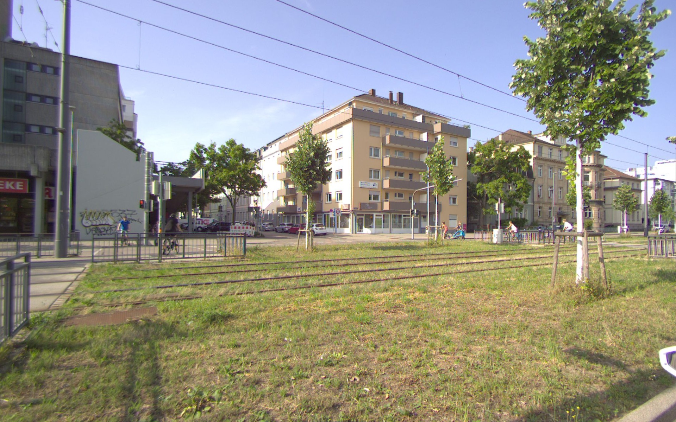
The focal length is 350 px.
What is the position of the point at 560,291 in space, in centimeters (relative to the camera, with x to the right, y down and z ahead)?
(429, 146, 676)

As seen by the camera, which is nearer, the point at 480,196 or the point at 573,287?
the point at 573,287

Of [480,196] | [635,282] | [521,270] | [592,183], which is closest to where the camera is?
[635,282]

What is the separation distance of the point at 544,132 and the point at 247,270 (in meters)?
8.05

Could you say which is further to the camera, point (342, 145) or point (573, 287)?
point (342, 145)

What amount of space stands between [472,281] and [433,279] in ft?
2.97

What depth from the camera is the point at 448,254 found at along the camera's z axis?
1500 centimetres

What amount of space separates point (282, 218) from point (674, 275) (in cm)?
5812

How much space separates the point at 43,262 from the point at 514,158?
54.8 m

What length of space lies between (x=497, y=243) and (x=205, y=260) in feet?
59.0

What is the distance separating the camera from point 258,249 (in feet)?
54.0

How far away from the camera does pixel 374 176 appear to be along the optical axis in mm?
45424

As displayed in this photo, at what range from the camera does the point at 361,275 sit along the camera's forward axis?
9288mm

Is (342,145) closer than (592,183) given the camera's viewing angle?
Yes

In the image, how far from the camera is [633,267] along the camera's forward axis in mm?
10346

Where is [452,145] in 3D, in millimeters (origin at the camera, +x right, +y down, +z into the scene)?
(16583, -9621, 51174)

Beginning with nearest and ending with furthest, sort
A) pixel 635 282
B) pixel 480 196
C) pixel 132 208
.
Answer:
pixel 635 282 < pixel 132 208 < pixel 480 196

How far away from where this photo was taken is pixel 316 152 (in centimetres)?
1733

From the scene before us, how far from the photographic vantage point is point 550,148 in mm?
67965

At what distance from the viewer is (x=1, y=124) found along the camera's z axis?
129 feet

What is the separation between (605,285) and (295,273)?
6.80 m

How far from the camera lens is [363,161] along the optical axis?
44448mm

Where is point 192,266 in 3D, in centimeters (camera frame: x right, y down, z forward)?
(-446, 154, 1042)
